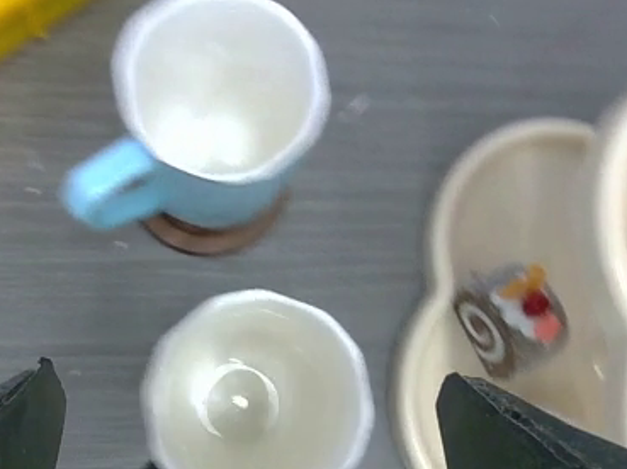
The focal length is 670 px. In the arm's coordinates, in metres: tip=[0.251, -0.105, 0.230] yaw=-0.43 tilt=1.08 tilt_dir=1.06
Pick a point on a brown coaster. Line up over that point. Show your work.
Brown coaster: pixel (184, 237)
Where the gripper would land: (203, 424)
Offset right in the picture ≈ -0.012 m
Offset up in the picture ≈ 0.100 m
Picture right, in the arm's axes = (cos(yaw), sin(yaw)) = (cos(-0.43), sin(-0.43)) = (0.909, -0.417)
Picture up, in the arm's axes = (-sin(yaw), cos(yaw)) = (0.417, 0.909)
Move = offset right × picture right + offset up × picture up = -0.012 × (0.909, -0.417) + 0.100 × (0.417, 0.909) = (0.031, 0.096) m
New position = tip + move = (0.251, -0.105) + (0.031, 0.096) = (0.282, -0.009) m
Length of the move = √(0.031² + 0.096²) = 0.101 m
Already lined up (within 0.02 m)? 0.101 ≥ 0.02, so no
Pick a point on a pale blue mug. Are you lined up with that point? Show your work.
Pale blue mug: pixel (221, 79)
Where the gripper would land: (203, 424)
Offset right in the picture ≈ 0.002 m
Offset up in the picture ≈ 0.151 m
Picture right, in the arm's axes = (cos(yaw), sin(yaw)) = (cos(-0.43), sin(-0.43)) = (0.909, -0.417)
Picture up, in the arm's axes = (-sin(yaw), cos(yaw)) = (0.417, 0.909)
Move = offset right × picture right + offset up × picture up = 0.002 × (0.909, -0.417) + 0.151 × (0.417, 0.909) = (0.065, 0.136) m
New position = tip + move = (0.251, -0.105) + (0.065, 0.136) = (0.316, 0.031) m
Length of the move = √(0.065² + 0.136²) = 0.151 m
Lined up (within 0.02 m)? 0.151 ≥ 0.02, so no
